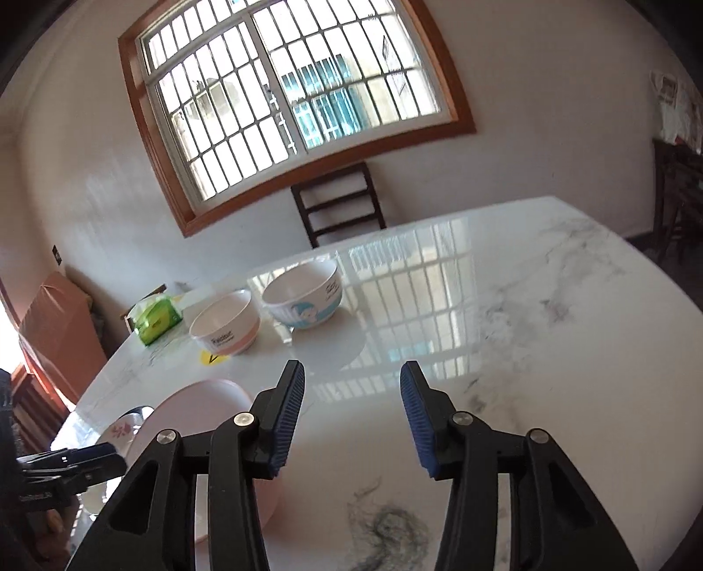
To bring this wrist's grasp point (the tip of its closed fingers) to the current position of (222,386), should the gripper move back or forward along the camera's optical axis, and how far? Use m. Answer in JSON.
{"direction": "forward", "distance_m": 0.057}

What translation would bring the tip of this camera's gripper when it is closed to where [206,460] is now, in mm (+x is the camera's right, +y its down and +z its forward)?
(-45, 13, -66)

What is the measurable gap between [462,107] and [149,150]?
1532 mm

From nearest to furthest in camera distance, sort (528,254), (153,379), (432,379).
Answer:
(432,379), (528,254), (153,379)

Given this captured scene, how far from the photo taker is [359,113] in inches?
41.91

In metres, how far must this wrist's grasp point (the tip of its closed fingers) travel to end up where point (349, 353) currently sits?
0.164

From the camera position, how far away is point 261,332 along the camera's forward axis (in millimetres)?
397

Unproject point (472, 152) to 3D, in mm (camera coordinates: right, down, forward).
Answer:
(508, -612, 928)

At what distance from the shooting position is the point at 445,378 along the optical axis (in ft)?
0.721

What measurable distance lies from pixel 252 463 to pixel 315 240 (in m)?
1.159

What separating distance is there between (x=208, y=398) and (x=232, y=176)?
1436mm

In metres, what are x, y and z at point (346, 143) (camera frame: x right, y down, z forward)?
(-0.020, -0.685, 1.059)

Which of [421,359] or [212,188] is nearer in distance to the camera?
[421,359]

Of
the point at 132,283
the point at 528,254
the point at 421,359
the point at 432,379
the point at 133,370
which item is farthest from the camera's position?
the point at 132,283

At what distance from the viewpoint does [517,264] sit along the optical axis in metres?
0.314

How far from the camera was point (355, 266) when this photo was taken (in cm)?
47.5

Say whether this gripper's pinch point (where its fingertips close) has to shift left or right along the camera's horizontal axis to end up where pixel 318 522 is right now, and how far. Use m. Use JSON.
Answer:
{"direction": "left", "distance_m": 0.024}

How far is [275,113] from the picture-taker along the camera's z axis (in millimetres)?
1084

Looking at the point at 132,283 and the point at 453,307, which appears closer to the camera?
the point at 453,307

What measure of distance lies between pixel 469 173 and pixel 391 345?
101.9 centimetres

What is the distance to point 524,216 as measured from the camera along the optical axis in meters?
0.425

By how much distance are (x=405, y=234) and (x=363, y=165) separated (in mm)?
625

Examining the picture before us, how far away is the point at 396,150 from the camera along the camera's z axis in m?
0.971

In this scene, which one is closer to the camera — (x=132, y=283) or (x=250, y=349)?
(x=250, y=349)

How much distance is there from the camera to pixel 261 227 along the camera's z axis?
3.936ft

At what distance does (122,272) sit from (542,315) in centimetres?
217.6

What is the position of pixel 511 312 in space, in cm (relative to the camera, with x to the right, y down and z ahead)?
(17.1, 1.4, 25.1)
